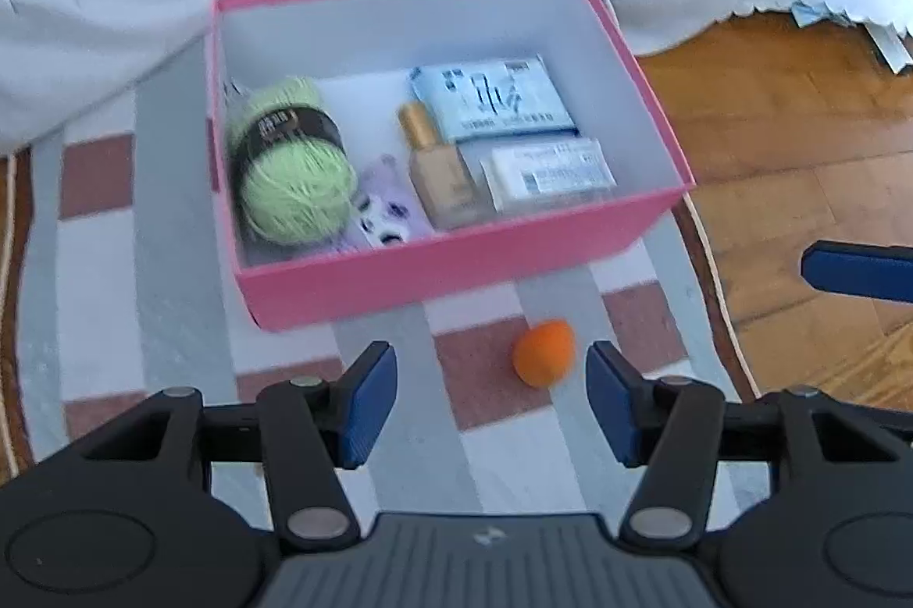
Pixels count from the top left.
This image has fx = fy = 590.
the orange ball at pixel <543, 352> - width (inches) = 1.8
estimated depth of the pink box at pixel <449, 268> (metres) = 0.353
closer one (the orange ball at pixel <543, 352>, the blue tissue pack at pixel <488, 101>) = orange ball
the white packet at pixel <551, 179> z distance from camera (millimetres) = 404
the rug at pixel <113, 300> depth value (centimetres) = 34.5
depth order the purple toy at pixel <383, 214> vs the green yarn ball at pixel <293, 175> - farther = purple toy
